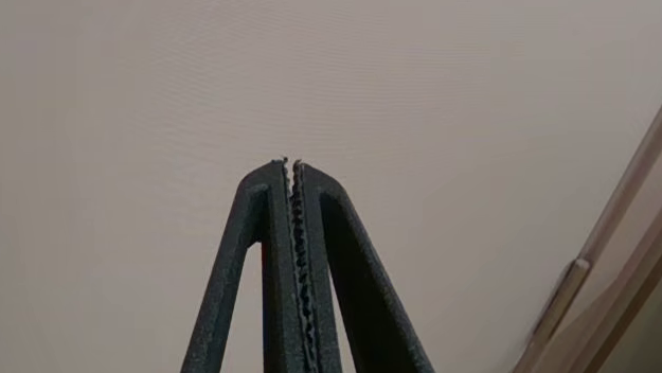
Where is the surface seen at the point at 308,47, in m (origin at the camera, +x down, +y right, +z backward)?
(-0.097, -0.019, -0.486)

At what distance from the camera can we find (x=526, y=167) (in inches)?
23.87

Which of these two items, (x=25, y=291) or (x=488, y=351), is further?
(x=488, y=351)

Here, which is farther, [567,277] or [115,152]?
[567,277]

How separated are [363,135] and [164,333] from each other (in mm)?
271

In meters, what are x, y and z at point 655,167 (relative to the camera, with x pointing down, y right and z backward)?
(-0.015, 0.265, -0.624)

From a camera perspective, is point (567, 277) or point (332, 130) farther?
point (567, 277)

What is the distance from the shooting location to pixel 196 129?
1.655ft

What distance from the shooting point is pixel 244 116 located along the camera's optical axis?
0.507m

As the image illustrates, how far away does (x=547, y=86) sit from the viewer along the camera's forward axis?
557 mm

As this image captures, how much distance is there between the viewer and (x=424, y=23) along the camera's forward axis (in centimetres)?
49.7

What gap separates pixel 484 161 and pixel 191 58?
26.1 cm

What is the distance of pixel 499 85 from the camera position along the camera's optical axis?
1.791 feet

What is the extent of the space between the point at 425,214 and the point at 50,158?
0.317 metres

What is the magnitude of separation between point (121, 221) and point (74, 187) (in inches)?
1.99

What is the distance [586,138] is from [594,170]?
40 mm

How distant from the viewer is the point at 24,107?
18.03 inches

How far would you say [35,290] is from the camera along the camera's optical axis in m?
0.565

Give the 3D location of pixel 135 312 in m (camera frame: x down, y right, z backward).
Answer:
(0.115, -0.182, -0.608)

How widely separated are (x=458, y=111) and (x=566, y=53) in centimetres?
8.5

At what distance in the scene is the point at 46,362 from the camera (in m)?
0.625
